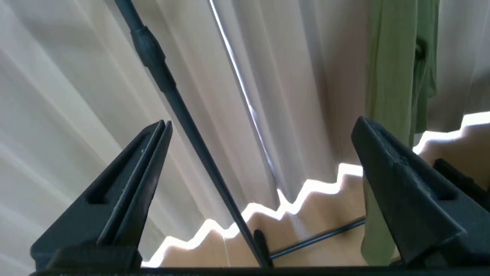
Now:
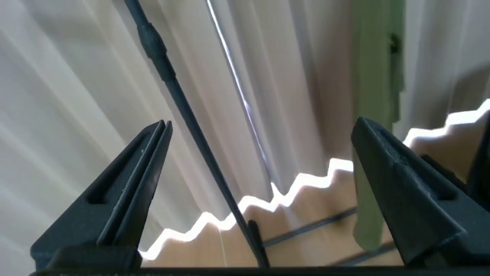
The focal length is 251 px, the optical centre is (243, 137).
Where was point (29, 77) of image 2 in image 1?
[20, 85]
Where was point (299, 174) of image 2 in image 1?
[307, 180]
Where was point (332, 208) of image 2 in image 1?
[341, 217]
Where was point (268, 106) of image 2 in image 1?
[274, 111]
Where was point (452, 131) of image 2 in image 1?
[468, 133]
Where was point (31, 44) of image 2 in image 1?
[21, 49]
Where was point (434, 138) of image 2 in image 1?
[448, 141]
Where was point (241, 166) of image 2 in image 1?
[246, 174]
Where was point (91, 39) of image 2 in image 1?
[85, 43]
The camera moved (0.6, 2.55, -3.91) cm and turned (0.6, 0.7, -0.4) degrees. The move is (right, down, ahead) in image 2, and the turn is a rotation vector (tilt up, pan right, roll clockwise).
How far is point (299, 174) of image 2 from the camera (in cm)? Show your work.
In image 1: (307, 180)
Lens distortion: small
With the camera's turn undone = (307, 180) rotated by (-0.6, -0.7, 0.4) degrees = (304, 183)
Shift in y = 183 - 174 = 9 px, too small to triangulate
Estimated depth ≈ 90.1 cm
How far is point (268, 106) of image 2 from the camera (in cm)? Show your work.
In image 1: (274, 111)
Lens distortion: small
With the camera's turn undone = (274, 111) rotated by (-0.6, -0.7, 0.4) degrees = (271, 114)
Shift in y = 114 - 106 = 8 px, too small to triangulate
Estimated depth ≈ 71.1 cm
